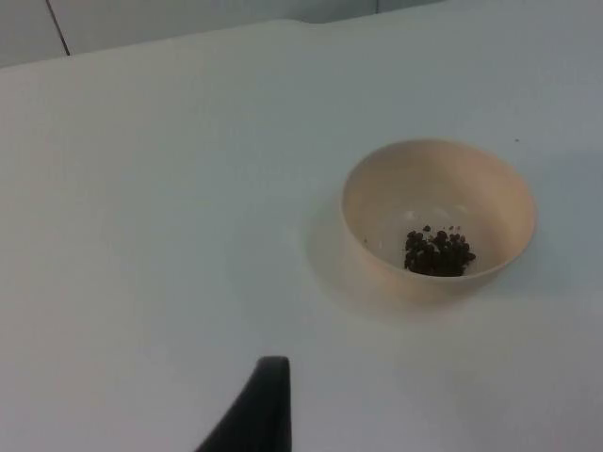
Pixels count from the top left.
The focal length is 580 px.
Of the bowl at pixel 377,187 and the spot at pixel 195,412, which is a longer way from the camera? The bowl at pixel 377,187
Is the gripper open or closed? Can't tell; only one dark part shows.
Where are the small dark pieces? Inside the round container
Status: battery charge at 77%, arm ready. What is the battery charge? The battery charge is 77%.
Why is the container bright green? It isn't green; it's pale peach or beige.
